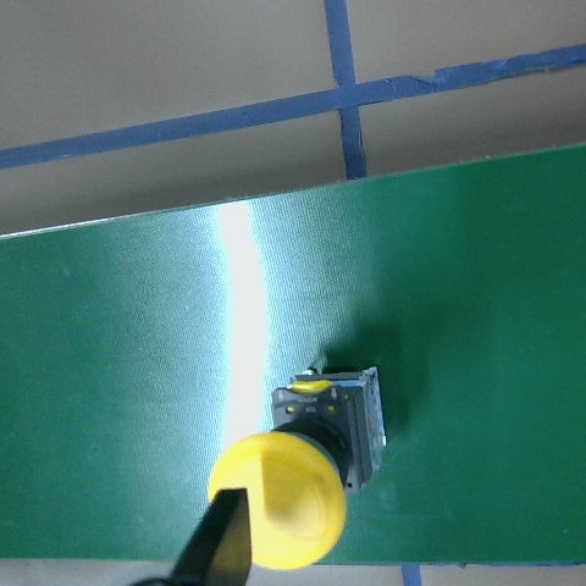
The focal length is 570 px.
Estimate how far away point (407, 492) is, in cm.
22.1
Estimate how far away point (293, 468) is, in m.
0.16
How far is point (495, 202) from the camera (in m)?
0.19
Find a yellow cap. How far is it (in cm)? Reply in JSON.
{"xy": [293, 487], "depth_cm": 15.8}
